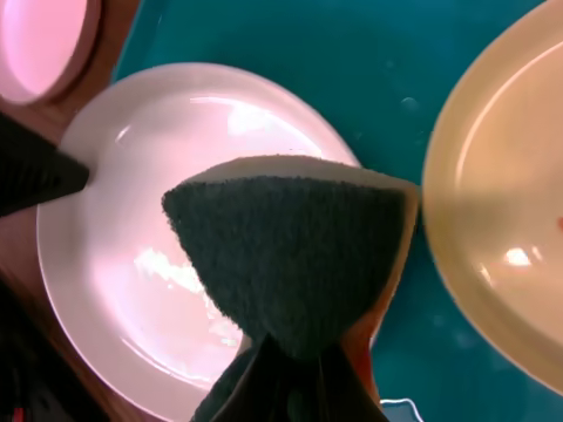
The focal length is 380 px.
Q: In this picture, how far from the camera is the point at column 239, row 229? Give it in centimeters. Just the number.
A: 8.0
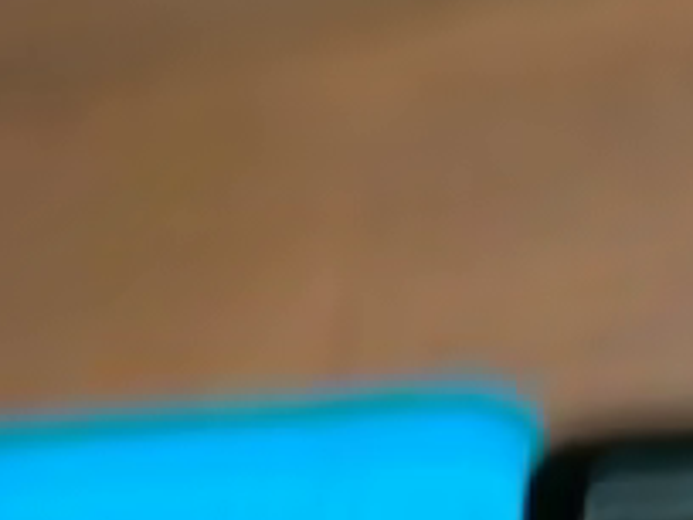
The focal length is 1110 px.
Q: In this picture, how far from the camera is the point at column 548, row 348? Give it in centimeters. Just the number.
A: 47.4
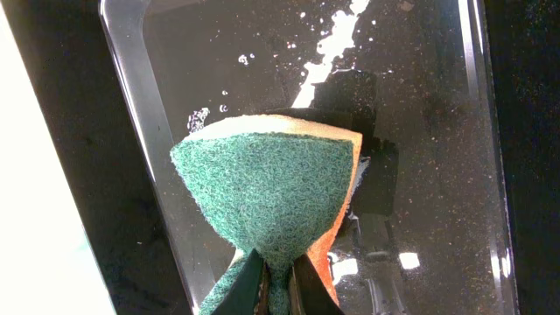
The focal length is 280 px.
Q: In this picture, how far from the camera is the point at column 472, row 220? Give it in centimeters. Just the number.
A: 12.8
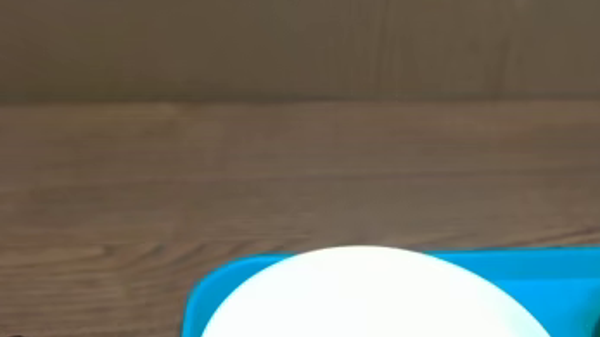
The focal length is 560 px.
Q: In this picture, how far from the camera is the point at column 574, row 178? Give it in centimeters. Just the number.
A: 49.0
